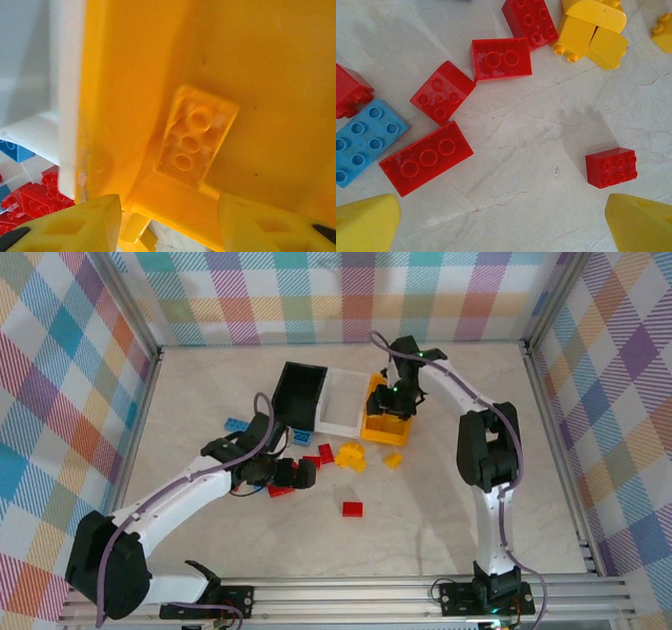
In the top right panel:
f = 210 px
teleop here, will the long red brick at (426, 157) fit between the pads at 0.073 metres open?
yes
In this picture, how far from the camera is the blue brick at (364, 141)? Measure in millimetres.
150 millimetres
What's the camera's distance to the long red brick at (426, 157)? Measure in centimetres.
16.0 centimetres
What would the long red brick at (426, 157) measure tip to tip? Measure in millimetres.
64 millimetres
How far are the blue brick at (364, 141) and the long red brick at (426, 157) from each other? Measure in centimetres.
4.5 centimetres
